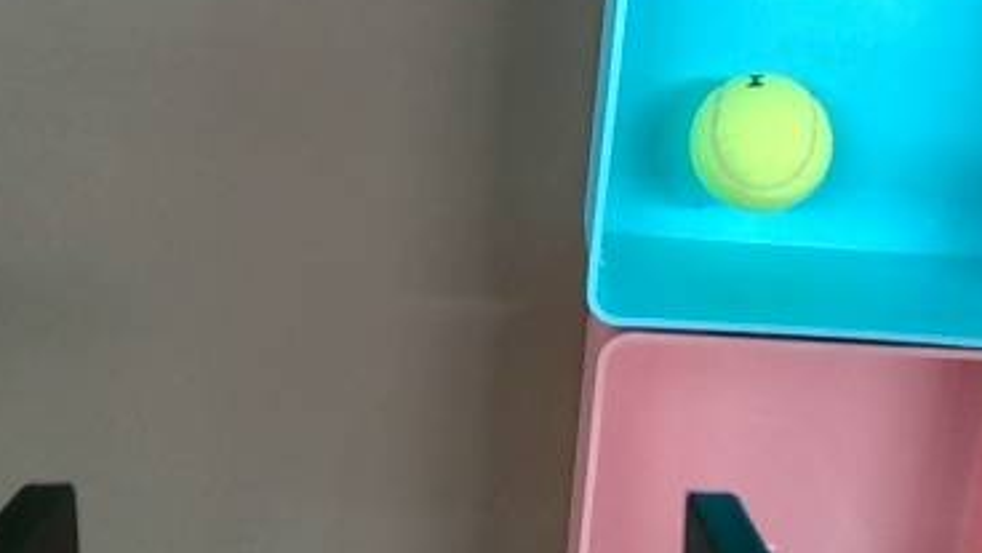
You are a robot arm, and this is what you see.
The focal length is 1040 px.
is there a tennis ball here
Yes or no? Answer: Yes.
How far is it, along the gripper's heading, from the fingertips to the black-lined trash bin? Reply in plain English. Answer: I'd need a view that shows the black-lined trash bin, and this one doesn't.
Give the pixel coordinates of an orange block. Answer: There isn't an orange block in this view.
